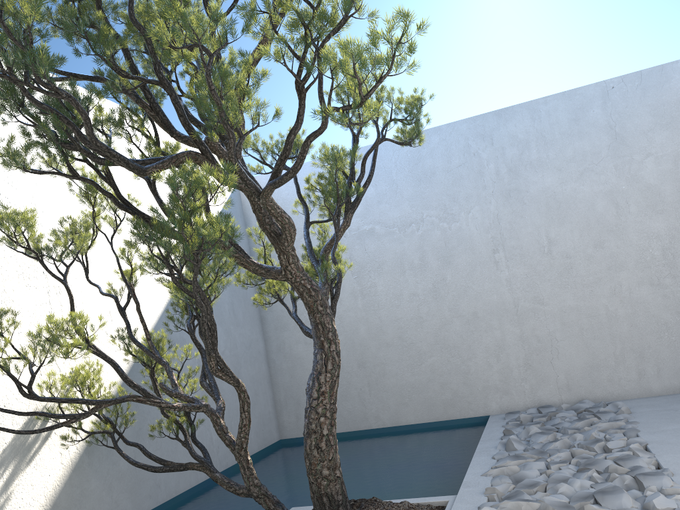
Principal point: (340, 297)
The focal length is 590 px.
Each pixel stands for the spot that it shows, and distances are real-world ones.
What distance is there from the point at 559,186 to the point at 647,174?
71 cm

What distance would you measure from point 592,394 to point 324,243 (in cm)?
300

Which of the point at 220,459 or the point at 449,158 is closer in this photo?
the point at 220,459

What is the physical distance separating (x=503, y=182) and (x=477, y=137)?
50 centimetres

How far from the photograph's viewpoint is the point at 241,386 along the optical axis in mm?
2826

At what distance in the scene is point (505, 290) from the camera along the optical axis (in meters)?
5.37

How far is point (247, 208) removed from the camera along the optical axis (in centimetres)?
621

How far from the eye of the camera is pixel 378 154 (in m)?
5.76

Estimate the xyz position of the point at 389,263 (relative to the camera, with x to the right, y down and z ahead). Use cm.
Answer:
(48, -33, 572)

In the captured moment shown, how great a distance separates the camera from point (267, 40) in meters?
2.42

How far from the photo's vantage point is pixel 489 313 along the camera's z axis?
17.8ft

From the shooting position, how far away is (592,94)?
16.9ft

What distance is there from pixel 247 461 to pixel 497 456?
5.74 ft

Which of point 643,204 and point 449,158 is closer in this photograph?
point 643,204

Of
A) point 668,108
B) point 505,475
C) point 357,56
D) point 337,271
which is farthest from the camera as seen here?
point 668,108

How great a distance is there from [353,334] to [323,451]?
3.15 metres

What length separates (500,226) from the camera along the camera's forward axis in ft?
17.7

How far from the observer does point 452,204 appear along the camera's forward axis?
5.52m

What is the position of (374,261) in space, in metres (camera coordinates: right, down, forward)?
(0.34, -0.36, 5.76)

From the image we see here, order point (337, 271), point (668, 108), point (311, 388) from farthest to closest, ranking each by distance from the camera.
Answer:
point (668, 108) > point (337, 271) > point (311, 388)

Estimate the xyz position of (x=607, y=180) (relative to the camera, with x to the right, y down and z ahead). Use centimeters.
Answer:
(232, -102, 510)

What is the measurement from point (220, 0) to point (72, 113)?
85 cm

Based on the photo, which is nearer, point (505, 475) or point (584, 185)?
point (505, 475)
